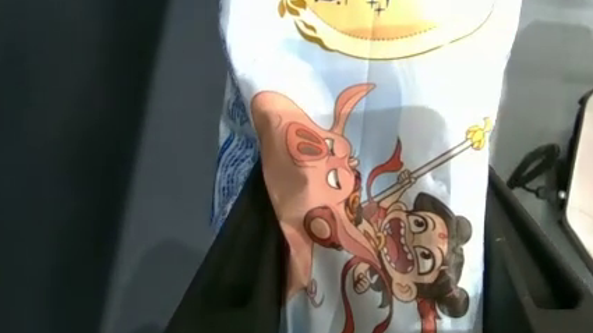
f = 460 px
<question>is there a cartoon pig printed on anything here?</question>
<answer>Yes, there is.</answer>
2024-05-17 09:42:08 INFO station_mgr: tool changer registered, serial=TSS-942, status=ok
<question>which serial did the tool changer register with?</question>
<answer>TSS-942</answer>
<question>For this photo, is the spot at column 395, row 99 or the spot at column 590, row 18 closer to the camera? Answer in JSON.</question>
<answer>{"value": "spot at column 395, row 99"}</answer>
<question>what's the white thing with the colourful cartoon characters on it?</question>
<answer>It's a printed pack with a shiny wrapper.</answer>
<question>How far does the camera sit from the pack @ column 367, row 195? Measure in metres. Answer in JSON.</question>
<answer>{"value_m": 0.087}</answer>
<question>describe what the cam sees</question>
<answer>A white pack printed with a cartoon pig and a shouting child holding a staff sits between dark gripper fingers over a grey surface.</answer>
